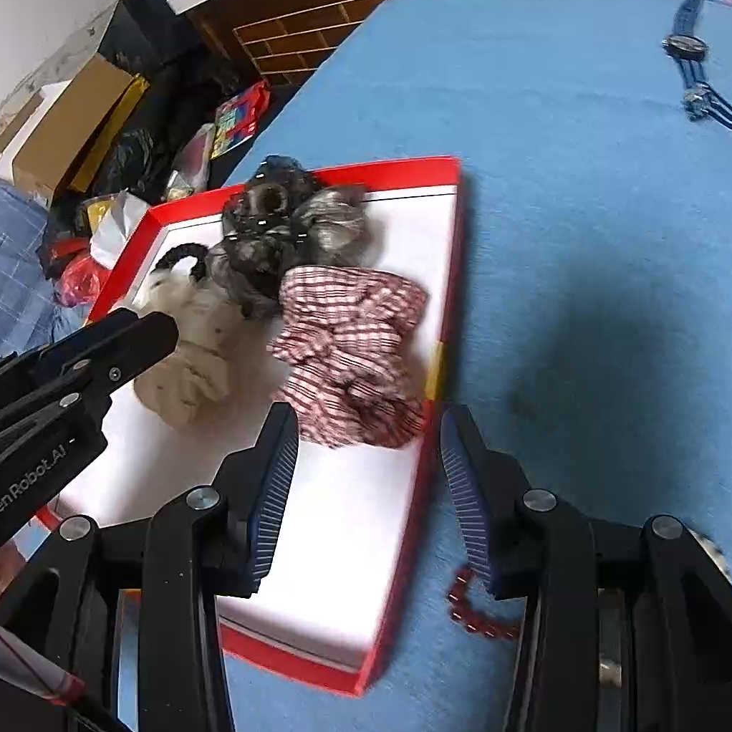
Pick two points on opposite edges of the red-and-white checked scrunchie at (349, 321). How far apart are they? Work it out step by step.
Physical size ~ 7.9 cm
Opposite edges: (343, 444), (349, 268)
Apparent size = sqrt((349 - 343)**2 + (444 - 268)**2) = 176 px
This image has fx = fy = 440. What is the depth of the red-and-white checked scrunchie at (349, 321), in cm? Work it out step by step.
Depth = focal length * physical size / apparent size = 440 * 7.9 / 176 = 19.8 cm
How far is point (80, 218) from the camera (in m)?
0.83
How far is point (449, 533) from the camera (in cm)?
16.3
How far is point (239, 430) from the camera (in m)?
0.22
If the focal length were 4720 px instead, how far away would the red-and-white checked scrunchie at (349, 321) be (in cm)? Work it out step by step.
Depth = focal length * physical size / apparent size = 4720 * 7.9 / 176 = 211.9 cm
